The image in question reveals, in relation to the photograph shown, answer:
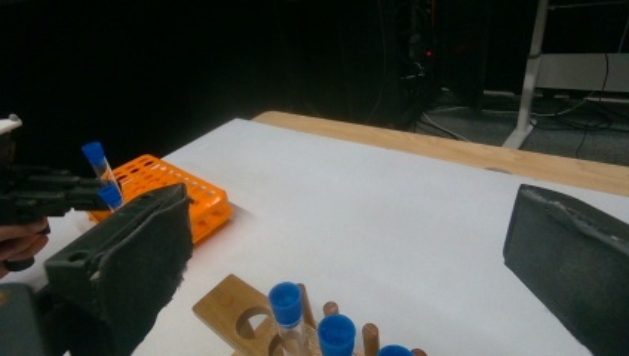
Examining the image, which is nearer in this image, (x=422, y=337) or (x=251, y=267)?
(x=422, y=337)

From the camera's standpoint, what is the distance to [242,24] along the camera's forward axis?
1.422m

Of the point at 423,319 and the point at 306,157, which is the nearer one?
the point at 423,319

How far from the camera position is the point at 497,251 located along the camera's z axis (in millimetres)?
309

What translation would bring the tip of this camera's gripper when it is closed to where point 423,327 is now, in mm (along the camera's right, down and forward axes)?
(80, 115, 148)

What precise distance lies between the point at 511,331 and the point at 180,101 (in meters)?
1.251

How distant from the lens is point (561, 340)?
233mm

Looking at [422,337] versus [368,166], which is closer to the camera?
[422,337]

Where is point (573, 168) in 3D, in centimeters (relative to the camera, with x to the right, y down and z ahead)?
(33.9, -1.2, 41.8)

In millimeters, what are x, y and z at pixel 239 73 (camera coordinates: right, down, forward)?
(-338, -472, 1459)

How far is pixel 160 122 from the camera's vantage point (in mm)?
1176

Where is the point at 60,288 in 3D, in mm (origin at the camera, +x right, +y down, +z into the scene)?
(-44, 19, 55)

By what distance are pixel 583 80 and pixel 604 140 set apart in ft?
1.000

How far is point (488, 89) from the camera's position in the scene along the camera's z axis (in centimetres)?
205.1

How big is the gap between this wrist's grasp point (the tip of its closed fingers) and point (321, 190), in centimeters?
33.6

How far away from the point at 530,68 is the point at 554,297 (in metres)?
1.703

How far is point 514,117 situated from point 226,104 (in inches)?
60.52

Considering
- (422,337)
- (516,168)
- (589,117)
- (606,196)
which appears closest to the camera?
(422,337)

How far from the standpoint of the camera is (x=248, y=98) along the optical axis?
5.032 feet

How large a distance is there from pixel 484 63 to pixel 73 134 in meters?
1.658

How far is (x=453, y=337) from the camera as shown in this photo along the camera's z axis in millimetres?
249

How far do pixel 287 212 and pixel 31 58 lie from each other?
35.39 inches

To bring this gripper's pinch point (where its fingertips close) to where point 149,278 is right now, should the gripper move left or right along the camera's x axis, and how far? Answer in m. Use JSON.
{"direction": "left", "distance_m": 0.044}

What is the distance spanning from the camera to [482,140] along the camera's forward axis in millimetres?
1649

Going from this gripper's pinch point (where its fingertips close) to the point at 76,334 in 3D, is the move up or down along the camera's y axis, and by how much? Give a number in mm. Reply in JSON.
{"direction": "down", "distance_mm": 22}

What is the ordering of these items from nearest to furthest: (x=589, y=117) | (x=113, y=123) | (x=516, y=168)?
(x=516, y=168)
(x=113, y=123)
(x=589, y=117)

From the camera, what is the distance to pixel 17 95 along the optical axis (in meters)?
0.837
